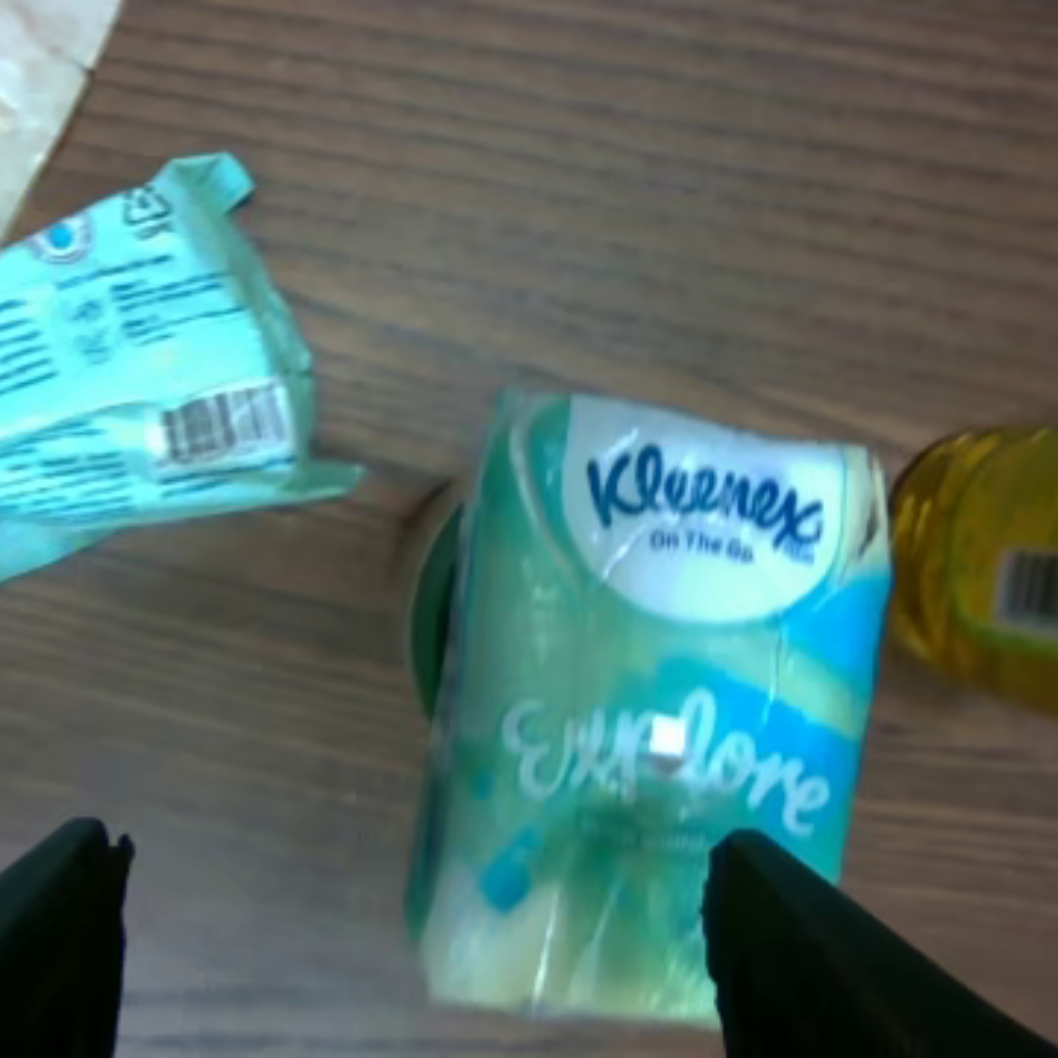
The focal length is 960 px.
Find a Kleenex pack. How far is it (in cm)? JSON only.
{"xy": [656, 692], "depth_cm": 11.1}
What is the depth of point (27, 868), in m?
0.080
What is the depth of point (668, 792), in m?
0.111
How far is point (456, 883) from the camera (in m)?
0.111
